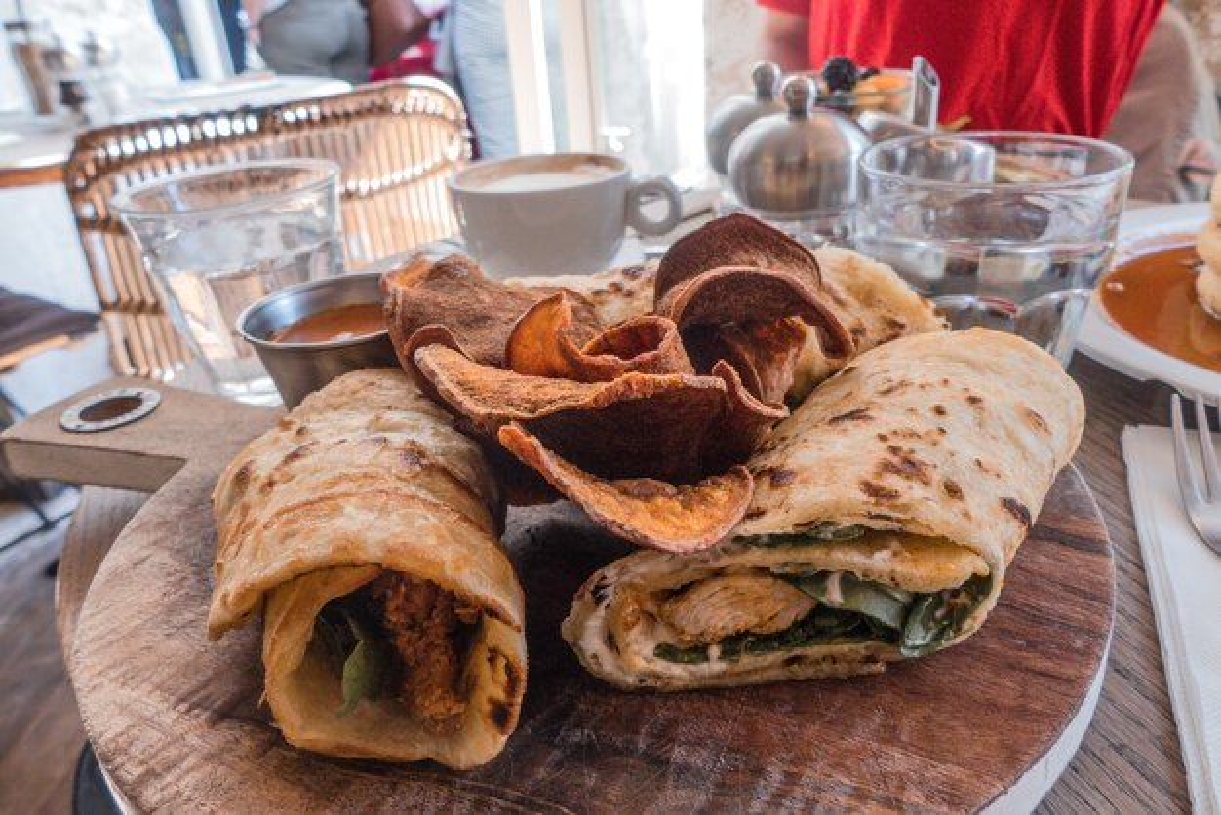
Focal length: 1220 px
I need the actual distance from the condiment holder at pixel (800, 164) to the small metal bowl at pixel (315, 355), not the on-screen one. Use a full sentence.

Measured in 3D, the distance from the condiment holder at pixel (800, 164) to the small metal bowl at pixel (315, 355) is 251mm.

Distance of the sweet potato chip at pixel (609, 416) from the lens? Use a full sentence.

The distance from the camera to the sweet potato chip at pixel (609, 416) is 313mm.

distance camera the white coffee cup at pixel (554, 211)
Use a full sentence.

Relative to the camera, the white coffee cup at pixel (554, 211) sits at a depth of 510mm.

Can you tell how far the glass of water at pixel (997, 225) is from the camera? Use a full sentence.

In this image, the depth of the glass of water at pixel (997, 225) is roughly 455mm.

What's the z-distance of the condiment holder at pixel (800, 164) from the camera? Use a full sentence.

In this image, the depth of the condiment holder at pixel (800, 164) is roughly 555mm.

